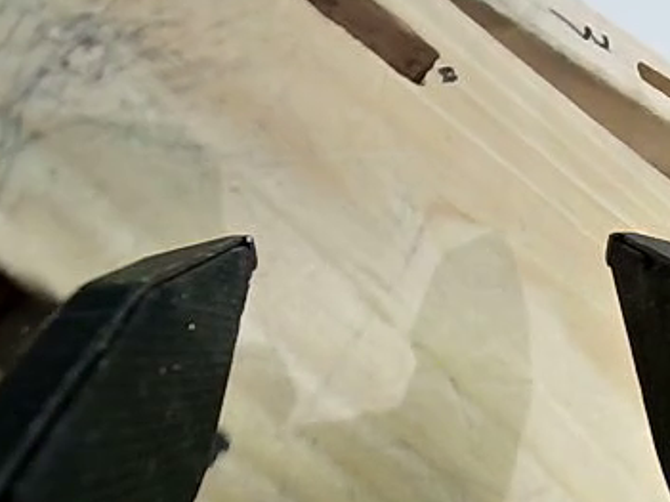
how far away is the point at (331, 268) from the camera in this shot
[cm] The depth is 11.1 cm.
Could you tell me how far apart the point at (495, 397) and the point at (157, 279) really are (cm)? 6.9 cm or so.
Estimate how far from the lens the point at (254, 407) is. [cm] 9.9 cm, roughly.
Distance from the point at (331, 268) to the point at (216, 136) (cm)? ~3.3 cm
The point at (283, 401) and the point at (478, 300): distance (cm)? Best guess: 4.4 cm.
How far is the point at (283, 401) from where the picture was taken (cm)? It's roughly 10.1 cm from the lens.
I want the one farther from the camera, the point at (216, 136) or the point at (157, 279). The point at (216, 136).
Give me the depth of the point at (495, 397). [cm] Somewhere near 11.2 cm.
